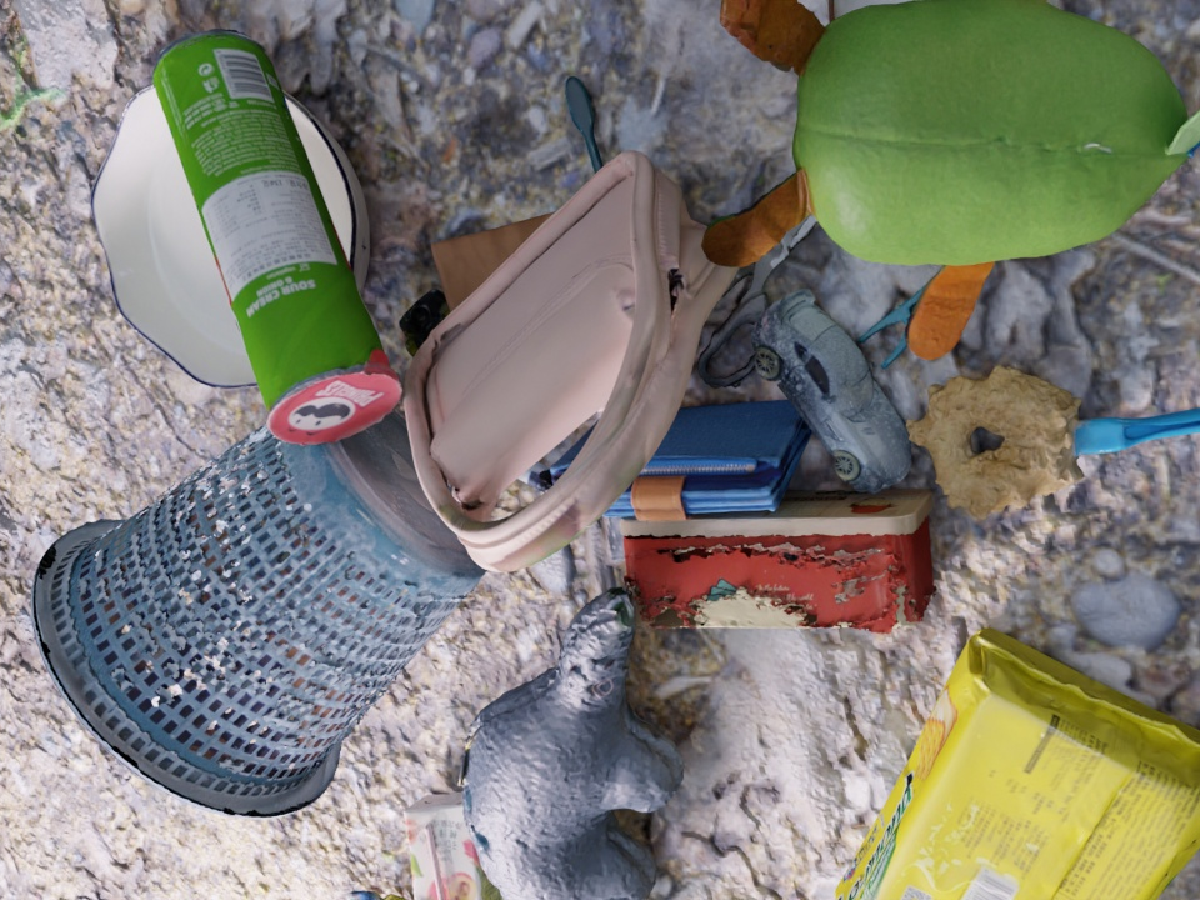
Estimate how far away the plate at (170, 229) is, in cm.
75.5
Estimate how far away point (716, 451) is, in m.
0.629
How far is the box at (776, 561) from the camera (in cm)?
65.0
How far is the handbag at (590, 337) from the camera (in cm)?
56.5
